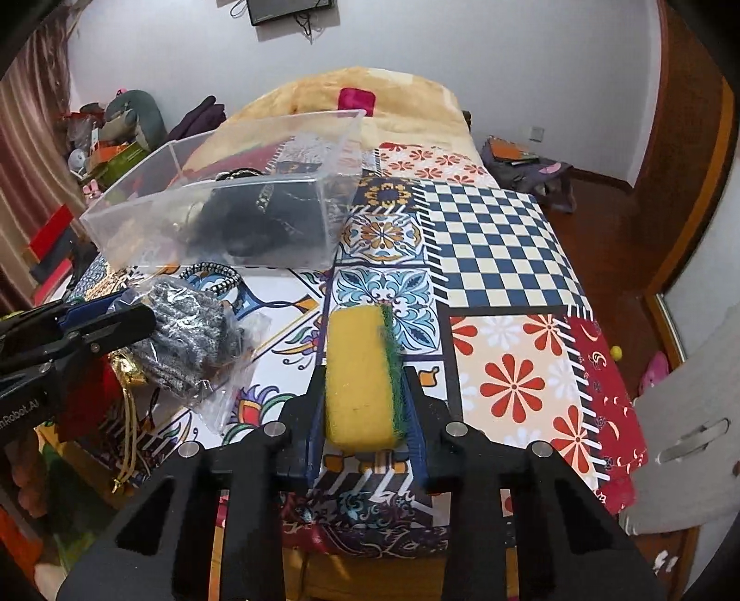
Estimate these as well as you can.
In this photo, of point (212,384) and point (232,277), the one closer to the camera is point (212,384).
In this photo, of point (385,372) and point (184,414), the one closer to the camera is point (385,372).
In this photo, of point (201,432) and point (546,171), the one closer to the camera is point (201,432).
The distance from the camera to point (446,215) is 0.228 m.
